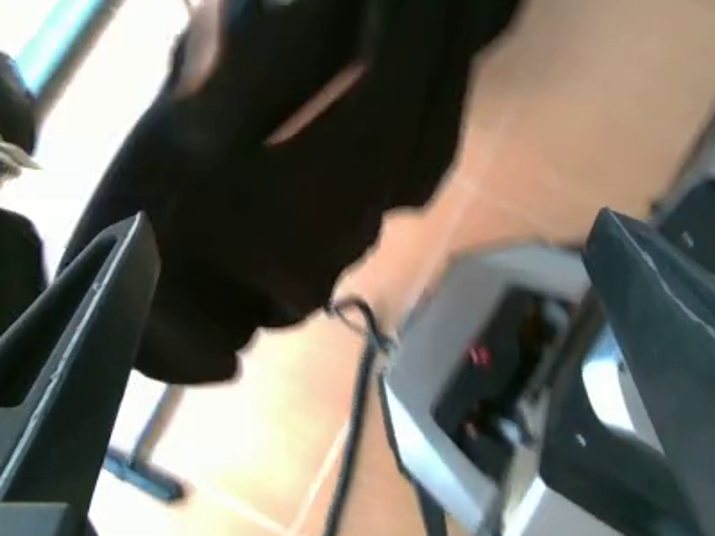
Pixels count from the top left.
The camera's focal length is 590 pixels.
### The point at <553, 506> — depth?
I'd say 16.3 in.

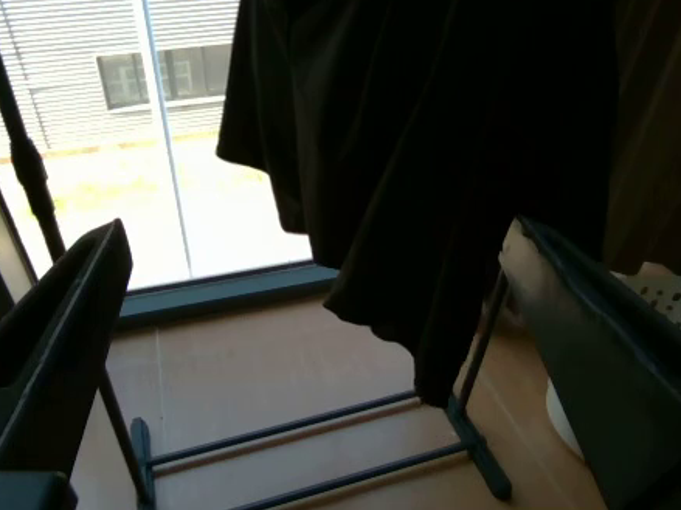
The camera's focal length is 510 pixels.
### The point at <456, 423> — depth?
I'd say 51.3 in.

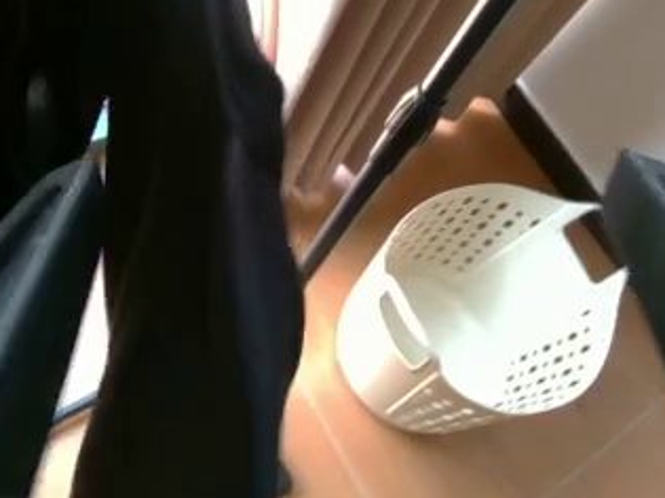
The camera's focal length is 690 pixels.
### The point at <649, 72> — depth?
I'd say 56.4 in.

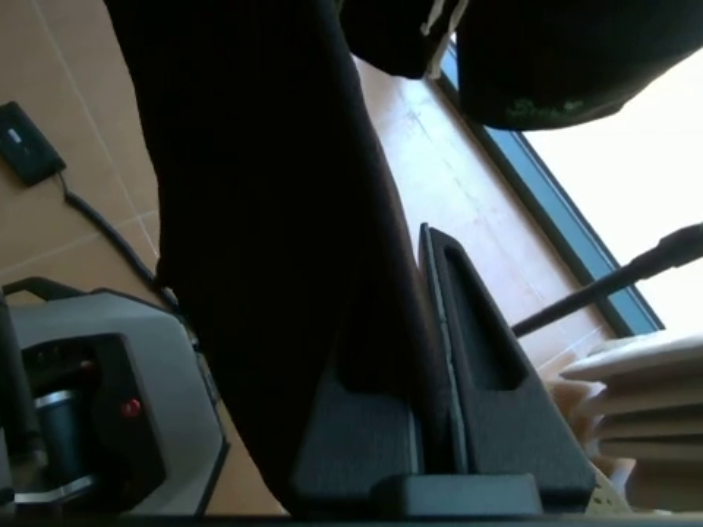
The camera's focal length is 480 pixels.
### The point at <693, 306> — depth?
I'd say 44.7 in.

